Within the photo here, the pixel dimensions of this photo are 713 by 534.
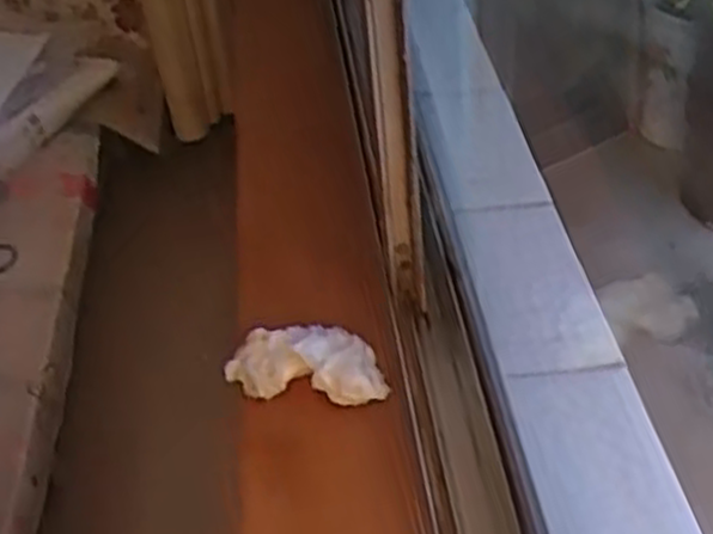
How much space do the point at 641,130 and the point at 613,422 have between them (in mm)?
1753

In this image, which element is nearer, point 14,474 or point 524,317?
point 524,317

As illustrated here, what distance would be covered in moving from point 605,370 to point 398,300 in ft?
0.529

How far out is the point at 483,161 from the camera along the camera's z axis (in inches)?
31.56

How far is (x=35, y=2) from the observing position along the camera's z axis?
2629 millimetres

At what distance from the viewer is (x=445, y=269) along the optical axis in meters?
0.697

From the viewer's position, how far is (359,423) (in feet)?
2.160

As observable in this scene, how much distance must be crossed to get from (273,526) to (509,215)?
1.163 ft

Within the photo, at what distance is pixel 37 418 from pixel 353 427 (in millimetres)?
958

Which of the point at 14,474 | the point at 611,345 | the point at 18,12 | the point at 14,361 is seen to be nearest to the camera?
the point at 611,345

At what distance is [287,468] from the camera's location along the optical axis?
655mm

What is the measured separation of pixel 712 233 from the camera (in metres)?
2.055

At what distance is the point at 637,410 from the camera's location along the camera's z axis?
2.155 feet

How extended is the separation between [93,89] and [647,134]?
127.2 cm

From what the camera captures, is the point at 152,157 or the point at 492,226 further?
the point at 152,157

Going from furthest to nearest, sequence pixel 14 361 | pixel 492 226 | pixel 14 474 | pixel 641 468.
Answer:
pixel 14 361, pixel 14 474, pixel 492 226, pixel 641 468

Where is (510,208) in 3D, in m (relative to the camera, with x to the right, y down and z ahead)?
(0.135, -0.051, 0.841)

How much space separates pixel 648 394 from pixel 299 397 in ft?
4.036

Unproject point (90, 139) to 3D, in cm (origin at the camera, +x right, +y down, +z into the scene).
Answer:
(-56.7, -27.3, 207.4)

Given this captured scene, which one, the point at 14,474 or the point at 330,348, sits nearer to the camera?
the point at 330,348

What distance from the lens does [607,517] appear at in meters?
0.585

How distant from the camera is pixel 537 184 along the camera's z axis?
82.7 centimetres

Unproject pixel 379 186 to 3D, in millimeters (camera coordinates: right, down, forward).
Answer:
(17, -57, 682)
